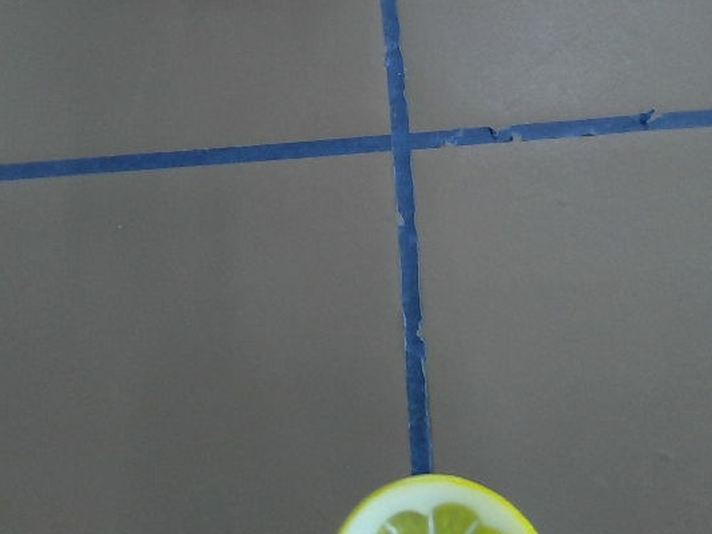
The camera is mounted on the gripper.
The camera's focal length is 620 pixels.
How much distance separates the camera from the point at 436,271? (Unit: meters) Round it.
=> Approximately 0.30m.
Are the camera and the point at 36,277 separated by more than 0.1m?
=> yes
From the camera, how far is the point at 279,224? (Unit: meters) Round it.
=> It's about 0.32m away.
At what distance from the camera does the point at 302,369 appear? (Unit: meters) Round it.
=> 0.30m from the camera.
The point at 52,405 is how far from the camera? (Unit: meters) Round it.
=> The point at 52,405 sits about 0.30m away.
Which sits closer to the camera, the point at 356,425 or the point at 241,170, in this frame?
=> That's the point at 356,425.
